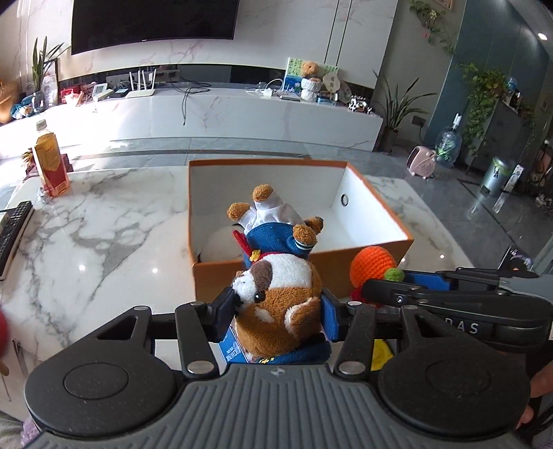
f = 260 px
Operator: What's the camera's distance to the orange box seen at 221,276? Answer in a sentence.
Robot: From the look of it, the orange box seen at 221,276 is 0.24m from the camera.
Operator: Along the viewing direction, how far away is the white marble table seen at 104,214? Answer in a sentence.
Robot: The camera's distance to the white marble table seen at 104,214 comes out to 0.39m.
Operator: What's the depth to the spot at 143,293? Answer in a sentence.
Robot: The range from the camera to the spot at 143,293 is 0.30m.
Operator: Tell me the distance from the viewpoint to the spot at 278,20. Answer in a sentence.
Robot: The camera is separated from the spot at 278,20 by 1.53m.
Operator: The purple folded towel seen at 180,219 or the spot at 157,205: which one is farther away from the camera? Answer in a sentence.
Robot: I can't spot any purple folded towel.
